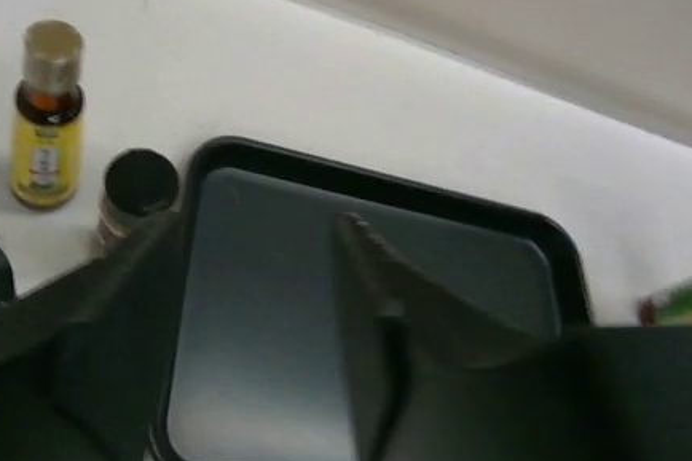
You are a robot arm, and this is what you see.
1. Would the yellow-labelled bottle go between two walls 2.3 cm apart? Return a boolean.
False
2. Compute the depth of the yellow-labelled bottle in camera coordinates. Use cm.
31.9 cm.
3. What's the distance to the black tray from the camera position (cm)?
38.9 cm.
